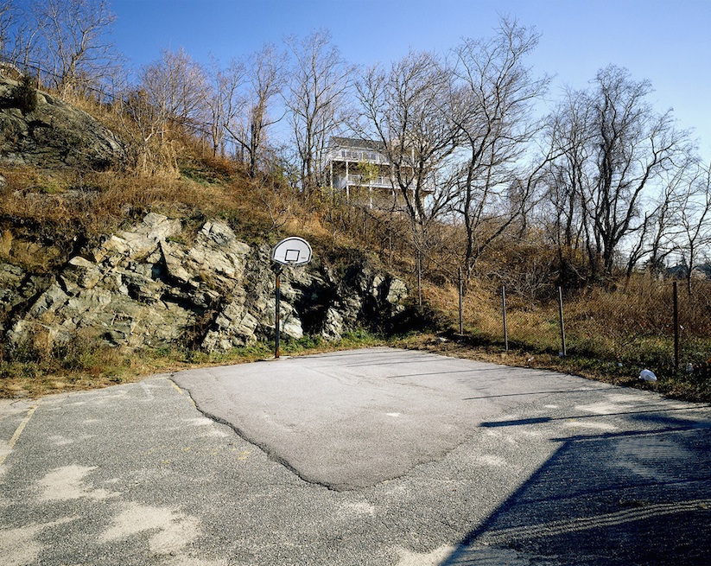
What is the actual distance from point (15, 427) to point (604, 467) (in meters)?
6.33

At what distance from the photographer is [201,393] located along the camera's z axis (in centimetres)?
666

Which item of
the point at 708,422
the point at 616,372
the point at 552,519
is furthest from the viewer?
the point at 616,372

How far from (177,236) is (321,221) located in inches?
287

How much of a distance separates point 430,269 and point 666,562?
16.1 metres

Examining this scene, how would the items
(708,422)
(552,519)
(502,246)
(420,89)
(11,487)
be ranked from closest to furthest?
(552,519), (11,487), (708,422), (420,89), (502,246)

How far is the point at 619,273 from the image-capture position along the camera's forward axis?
921 inches

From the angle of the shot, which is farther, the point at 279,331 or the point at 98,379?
the point at 279,331

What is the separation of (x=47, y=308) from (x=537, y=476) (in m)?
10.1

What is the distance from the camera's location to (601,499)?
2.92 m

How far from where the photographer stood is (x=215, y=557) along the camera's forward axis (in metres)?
2.38

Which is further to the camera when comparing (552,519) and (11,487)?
(11,487)

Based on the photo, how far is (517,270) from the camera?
71.2 feet

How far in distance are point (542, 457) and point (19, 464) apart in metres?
4.80

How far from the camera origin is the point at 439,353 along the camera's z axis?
10703 millimetres

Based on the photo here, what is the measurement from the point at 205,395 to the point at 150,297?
5.26 m

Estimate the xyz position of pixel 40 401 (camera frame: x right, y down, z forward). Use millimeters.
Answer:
(-4767, 1789, 6281)

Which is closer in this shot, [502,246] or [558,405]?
[558,405]

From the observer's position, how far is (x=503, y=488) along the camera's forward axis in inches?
125

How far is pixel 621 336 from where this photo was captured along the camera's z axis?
959 centimetres

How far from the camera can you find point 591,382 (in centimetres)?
698

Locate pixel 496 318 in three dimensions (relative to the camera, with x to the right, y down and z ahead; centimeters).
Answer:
(445, 112, 1312)

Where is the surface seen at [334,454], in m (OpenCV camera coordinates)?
(-0.20, 1.62, 3.93)
